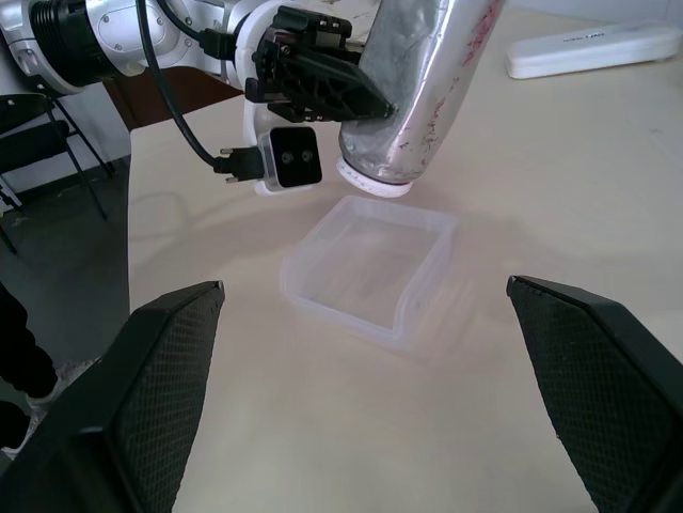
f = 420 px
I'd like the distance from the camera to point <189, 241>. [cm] 43.4 cm
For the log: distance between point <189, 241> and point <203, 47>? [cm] 20.9 cm
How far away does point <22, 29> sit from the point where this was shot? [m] 0.278 m
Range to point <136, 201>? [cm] 52.2 cm
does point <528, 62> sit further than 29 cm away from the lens Yes
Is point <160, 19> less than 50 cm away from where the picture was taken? Yes
